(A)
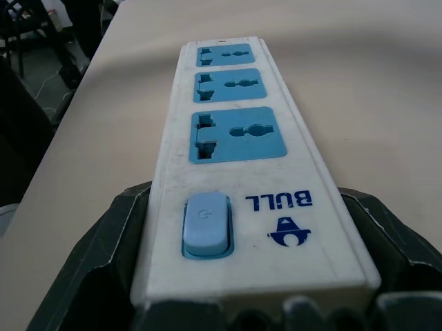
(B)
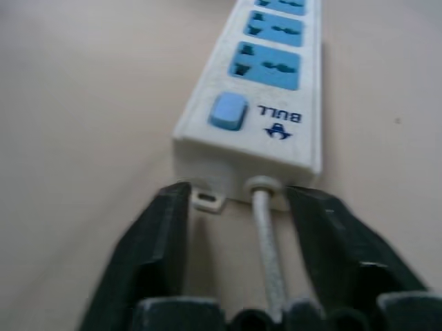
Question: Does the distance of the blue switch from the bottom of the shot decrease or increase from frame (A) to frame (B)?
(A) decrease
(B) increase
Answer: B

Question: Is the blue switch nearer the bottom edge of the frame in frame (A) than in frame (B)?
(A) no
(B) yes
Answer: B

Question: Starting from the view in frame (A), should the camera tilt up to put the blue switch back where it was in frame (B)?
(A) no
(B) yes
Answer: A

